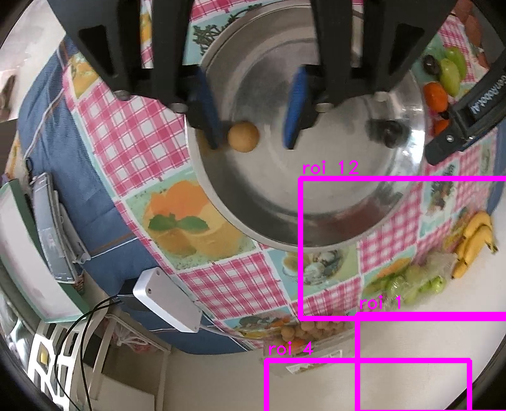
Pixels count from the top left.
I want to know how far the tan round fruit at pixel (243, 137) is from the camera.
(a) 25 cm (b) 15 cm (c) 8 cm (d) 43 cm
b
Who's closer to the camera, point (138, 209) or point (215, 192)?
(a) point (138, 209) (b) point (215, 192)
b
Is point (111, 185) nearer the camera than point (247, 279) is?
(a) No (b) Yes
b
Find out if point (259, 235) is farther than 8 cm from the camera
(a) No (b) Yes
b
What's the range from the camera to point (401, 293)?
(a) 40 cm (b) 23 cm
b
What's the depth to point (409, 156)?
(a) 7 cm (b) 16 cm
b
